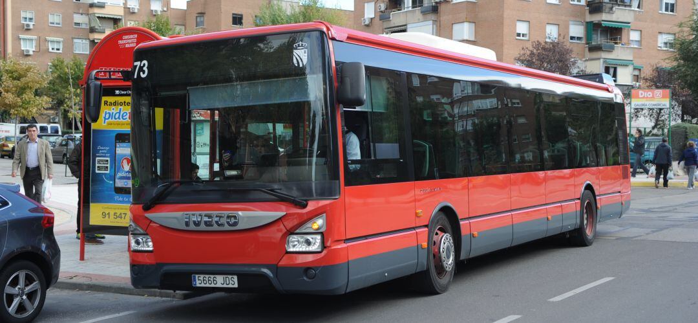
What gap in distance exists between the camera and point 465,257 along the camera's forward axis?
9508mm

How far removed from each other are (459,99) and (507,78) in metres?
1.65

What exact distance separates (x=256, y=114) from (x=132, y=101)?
1.50 m

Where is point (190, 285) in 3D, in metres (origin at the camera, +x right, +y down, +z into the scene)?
(-1.45, 1.14, 7.33)

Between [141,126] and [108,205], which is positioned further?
[108,205]

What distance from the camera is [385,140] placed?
7988mm

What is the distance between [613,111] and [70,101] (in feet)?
205

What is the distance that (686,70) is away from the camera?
1715 inches

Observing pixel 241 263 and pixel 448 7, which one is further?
pixel 448 7

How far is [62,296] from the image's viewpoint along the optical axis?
9438 millimetres

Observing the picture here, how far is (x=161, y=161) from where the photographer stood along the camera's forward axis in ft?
25.1

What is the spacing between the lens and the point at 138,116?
7852 mm

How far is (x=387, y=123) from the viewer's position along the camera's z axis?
8062 mm

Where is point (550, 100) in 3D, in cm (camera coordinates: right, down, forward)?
(315, -96, 1246)

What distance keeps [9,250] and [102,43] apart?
4.91 m

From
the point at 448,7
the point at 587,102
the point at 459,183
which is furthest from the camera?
the point at 448,7

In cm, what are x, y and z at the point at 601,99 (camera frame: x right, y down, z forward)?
(463, -114, 1463)

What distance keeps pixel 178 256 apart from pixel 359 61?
2516 millimetres

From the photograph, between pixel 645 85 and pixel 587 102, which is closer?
pixel 587 102

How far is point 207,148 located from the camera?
741 centimetres

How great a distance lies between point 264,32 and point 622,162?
10131 mm

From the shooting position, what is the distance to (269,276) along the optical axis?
699cm

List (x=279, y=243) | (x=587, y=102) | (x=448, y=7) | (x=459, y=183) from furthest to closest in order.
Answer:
(x=448, y=7), (x=587, y=102), (x=459, y=183), (x=279, y=243)
